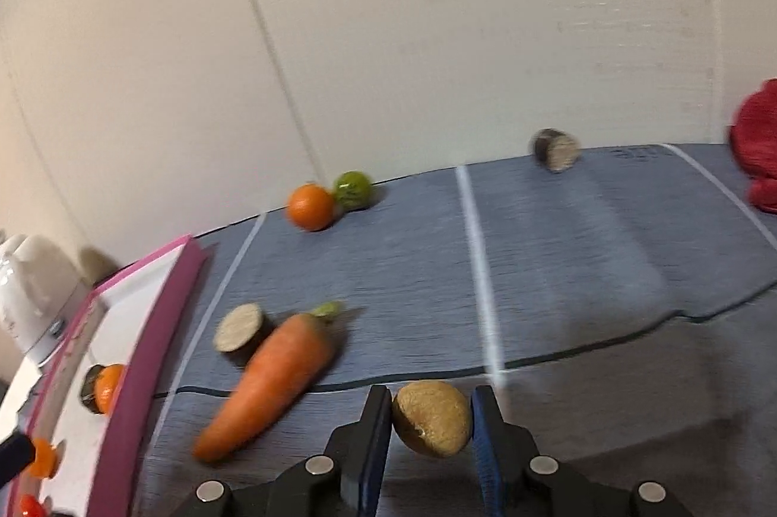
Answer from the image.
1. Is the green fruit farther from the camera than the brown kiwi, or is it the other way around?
the green fruit
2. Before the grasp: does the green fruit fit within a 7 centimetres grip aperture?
yes
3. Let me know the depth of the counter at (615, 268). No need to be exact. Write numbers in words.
eighteen centimetres
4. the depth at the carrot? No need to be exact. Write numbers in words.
fifteen centimetres
